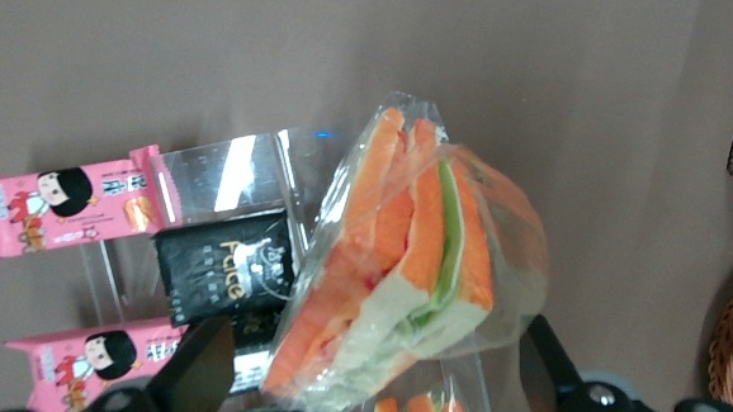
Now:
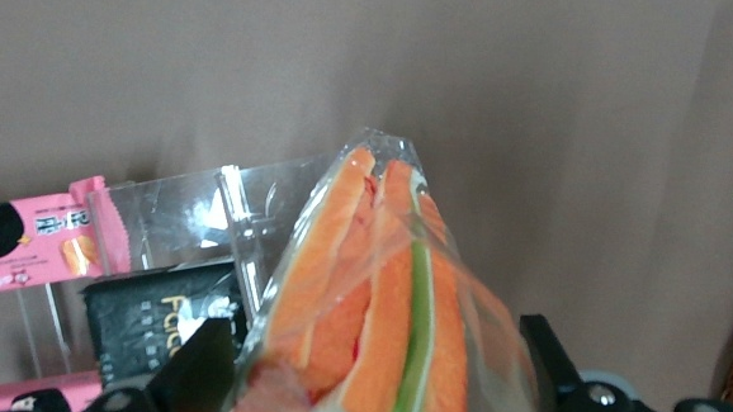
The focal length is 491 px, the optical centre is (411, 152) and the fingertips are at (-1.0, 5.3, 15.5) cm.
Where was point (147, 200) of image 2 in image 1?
[201, 162]
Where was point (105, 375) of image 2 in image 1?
[175, 308]
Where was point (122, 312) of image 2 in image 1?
[188, 254]
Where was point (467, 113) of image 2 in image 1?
[474, 94]
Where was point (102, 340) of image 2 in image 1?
[171, 278]
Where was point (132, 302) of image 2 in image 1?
[196, 246]
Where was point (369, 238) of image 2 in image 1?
[407, 170]
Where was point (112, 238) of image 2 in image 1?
[167, 199]
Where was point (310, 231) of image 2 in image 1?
[362, 166]
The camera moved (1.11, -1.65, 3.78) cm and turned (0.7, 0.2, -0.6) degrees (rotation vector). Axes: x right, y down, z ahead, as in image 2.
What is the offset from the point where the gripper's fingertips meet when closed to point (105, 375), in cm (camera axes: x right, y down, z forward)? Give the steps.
Same point in image 1: (175, 308)
Lens distortion: small
Corrected for the turn = (175, 308) rotated by (-0.7, -0.2, 0.6) degrees = (170, 312)
Shift in x = 170 - 105 = 65 px
Pixels from centre = 170 - 411 = -241 px
Depth = (focal length · move right - pixels from centre · move ahead) / shift = (491 · 1.11 - (-241) · 3.78) / 65 = (545.01 - (-910.98)) / 65 = 1455.99 / 65 = 22.4 cm
Right of the camera ≈ -14.1 cm
Down from the camera ≈ 10.4 cm
From the fingertips = (right, down, depth) - fingertips = (-14.1, 10.4, 22.4) - (-1.0, 5.3, 15.5) = (-13.1, 5.1, 6.9) cm
Between the fingers? no
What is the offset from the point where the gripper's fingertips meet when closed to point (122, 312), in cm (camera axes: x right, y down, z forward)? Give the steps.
Same point in image 1: (188, 254)
Lens distortion: small
Corrected for the turn = (188, 254) rotated by (-0.7, -0.2, 0.6) degrees = (184, 258)
Shift in x = 184 - 122 = 62 px
Pixels from centre = 184 - 411 = -227 px
Depth = (focal length · move right - pixels from centre · move ahead) / shift = (491 · 1.11 - (-227) · 3.78) / 62 = (545.01 - (-858.06)) / 62 = 1403.07 / 62 = 22.6 cm
Right of the camera ≈ -13.5 cm
Down from the camera ≈ 7.5 cm
From the fingertips = (right, down, depth) - fingertips = (-13.5, 7.5, 22.6) - (-1.0, 5.3, 15.5) = (-12.5, 2.2, 7.1) cm
Between the fingers? no
